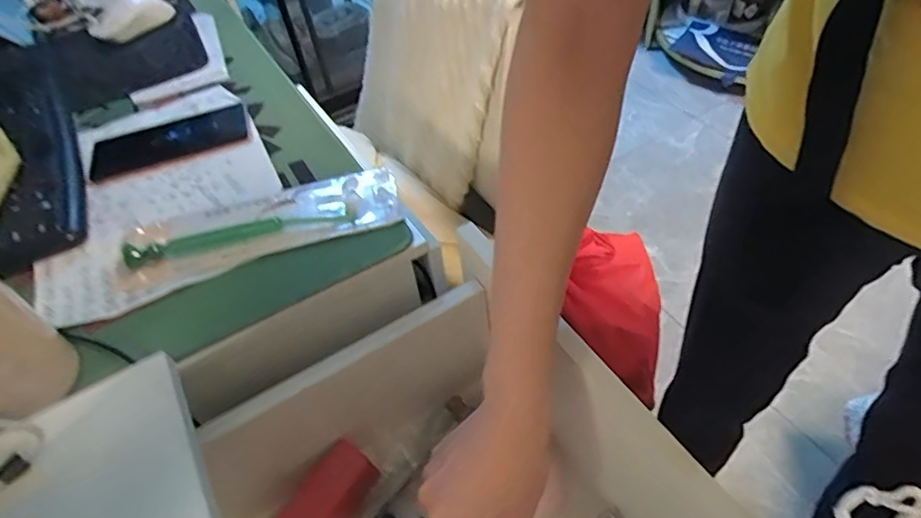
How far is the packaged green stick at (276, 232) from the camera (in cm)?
45.9
